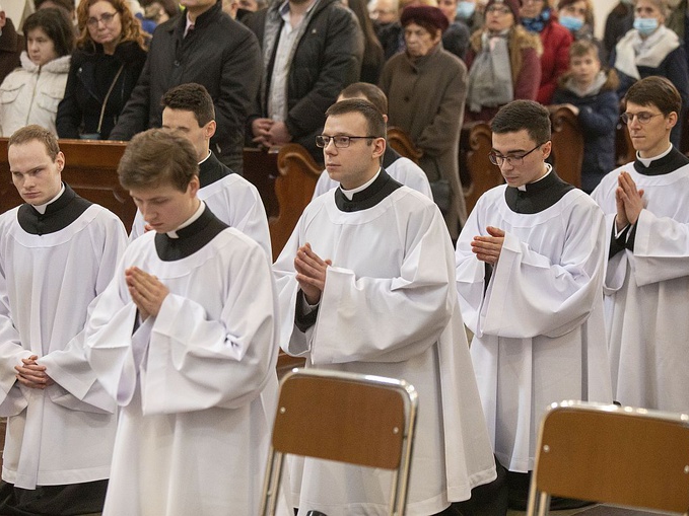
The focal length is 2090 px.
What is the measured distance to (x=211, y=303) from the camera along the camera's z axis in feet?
22.7

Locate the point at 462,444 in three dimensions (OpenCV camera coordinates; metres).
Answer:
(0.47, 0.74, 8.30)

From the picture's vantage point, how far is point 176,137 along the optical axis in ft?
22.3

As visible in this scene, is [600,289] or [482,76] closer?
[600,289]

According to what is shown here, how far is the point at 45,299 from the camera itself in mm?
9046

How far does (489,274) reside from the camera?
9397 mm

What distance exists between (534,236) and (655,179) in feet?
5.71

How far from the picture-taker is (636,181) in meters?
11.0

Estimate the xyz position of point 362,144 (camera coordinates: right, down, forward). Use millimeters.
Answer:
(72, -447, 8207)

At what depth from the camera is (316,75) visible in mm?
14129

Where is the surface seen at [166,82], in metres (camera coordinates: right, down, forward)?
(-1.09, -1.08, 12.81)

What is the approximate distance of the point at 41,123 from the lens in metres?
14.3

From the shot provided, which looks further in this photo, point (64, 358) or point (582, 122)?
point (582, 122)

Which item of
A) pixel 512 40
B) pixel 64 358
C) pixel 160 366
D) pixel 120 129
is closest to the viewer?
pixel 160 366

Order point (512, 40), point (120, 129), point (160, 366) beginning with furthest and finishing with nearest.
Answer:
point (512, 40) → point (120, 129) → point (160, 366)

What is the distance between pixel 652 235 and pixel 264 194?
176 inches

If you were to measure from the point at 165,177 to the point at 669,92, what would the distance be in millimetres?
4518

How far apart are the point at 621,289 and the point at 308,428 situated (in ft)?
16.5

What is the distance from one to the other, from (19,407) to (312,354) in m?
1.61

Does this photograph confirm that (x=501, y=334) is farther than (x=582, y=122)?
No

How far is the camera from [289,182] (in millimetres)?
13690

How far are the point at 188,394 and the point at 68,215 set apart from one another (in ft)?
8.19

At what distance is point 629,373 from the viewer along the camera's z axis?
35.8 ft
